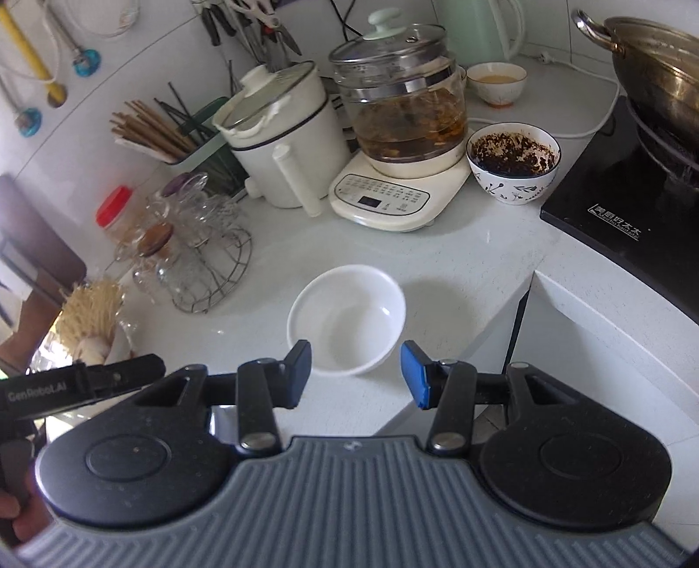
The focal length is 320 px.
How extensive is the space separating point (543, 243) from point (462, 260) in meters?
0.100

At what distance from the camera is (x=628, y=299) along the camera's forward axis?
249 millimetres

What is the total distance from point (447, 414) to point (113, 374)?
0.176 metres

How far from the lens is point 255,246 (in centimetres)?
48.2

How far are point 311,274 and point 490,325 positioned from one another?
225 mm

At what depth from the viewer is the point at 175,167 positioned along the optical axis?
47.5cm

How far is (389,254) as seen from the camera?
1.272ft

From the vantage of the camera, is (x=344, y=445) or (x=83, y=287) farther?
(x=83, y=287)

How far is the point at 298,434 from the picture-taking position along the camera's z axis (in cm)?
29.1

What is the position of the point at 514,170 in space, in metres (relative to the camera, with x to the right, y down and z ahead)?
(0.216, -0.132, 0.385)

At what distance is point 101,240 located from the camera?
52.8cm

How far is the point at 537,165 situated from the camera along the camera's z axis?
1.209 feet

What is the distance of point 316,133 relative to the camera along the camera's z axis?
421 millimetres

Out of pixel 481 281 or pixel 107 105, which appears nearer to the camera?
pixel 481 281

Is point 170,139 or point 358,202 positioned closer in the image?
point 358,202

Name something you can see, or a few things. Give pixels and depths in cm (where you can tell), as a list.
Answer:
- white bowl (347, 321): 35.0 cm
- glass kettle (406, 109)
- patterned bowl (513, 162): 39.0 cm

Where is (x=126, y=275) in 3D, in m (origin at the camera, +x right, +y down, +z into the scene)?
(-0.510, 0.017, 0.596)

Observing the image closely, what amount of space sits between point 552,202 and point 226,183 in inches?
20.95
